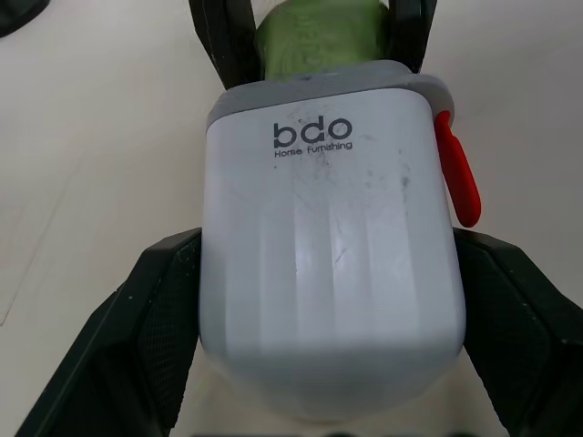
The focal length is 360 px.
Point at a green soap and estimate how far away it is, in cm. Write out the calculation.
Pixel: (306, 36)
Edge pixels: (257, 39), (384, 39)
Size in the image = 384 − 257 = 127 px
True size ≈ 4.1 cm
Distance = focal length × true size ÷ size in the image = 360 × 4.1 ÷ 127 = 11.6 cm
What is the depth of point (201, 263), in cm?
8.7
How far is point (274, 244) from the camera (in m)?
0.076
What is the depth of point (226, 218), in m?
0.083
